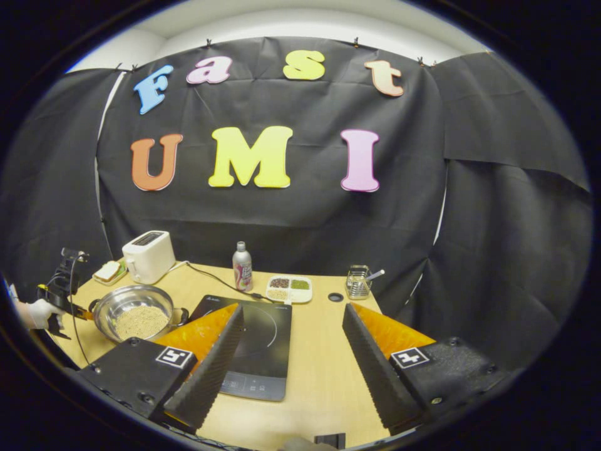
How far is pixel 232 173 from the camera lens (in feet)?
2.579

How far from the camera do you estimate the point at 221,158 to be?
0.763 m

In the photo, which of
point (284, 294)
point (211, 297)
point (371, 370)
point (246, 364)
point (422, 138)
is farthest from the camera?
point (422, 138)

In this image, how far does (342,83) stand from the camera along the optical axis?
27.01 inches

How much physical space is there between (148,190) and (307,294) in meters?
0.890

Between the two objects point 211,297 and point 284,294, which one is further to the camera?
point 284,294

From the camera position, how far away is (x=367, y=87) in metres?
0.686

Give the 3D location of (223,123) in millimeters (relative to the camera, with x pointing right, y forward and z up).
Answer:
(-326, 726, 501)

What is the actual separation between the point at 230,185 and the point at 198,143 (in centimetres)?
27.3

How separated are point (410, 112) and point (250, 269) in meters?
1.032

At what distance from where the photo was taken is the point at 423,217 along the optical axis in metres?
0.805

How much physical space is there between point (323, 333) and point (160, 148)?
3.494 ft

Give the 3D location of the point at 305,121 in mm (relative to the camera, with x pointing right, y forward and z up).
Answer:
(24, 745, 490)

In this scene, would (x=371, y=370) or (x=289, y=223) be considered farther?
(x=289, y=223)

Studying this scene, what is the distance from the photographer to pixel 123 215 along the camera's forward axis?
773mm

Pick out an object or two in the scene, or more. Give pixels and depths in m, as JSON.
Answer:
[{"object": "cooktop", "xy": [259, 351], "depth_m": 0.355}]

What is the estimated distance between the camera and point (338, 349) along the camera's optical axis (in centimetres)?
41.0

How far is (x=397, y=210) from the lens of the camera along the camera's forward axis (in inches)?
32.03
